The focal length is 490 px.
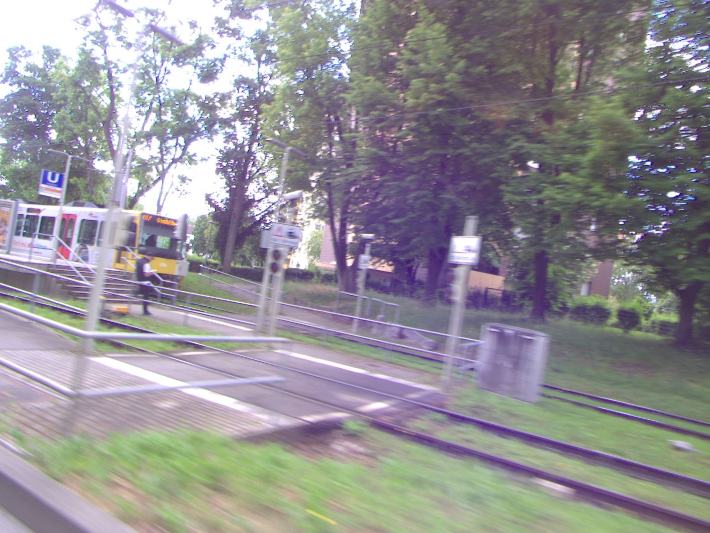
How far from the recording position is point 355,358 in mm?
11780

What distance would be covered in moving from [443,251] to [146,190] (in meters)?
25.7

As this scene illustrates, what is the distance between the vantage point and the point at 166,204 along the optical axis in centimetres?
3172

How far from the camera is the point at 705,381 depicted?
1267 centimetres

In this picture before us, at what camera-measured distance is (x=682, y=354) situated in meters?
16.1

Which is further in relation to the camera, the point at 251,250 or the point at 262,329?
the point at 251,250

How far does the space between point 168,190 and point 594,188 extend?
3074 cm

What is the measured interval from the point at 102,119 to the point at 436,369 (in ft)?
108

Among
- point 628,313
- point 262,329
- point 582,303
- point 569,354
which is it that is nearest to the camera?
point 262,329

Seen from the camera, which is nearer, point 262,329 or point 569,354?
point 262,329

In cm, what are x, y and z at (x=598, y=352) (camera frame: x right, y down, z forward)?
(781, 266, 1515)

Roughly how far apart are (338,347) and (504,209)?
1010cm

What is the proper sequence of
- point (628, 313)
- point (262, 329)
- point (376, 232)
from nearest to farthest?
point (262, 329) < point (376, 232) < point (628, 313)

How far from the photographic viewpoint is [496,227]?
69.0 ft

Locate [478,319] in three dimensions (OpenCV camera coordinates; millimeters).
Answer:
(5141, 2096, 19906)

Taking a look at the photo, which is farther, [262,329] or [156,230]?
[156,230]

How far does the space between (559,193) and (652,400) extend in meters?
6.11

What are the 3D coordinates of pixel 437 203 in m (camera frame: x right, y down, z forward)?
(3.16, -2.31, 18.44)

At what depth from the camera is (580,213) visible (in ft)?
46.8

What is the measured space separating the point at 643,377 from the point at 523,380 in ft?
21.8

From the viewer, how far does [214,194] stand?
3958 cm

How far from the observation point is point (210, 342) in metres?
11.3

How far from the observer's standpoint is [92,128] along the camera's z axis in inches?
1422
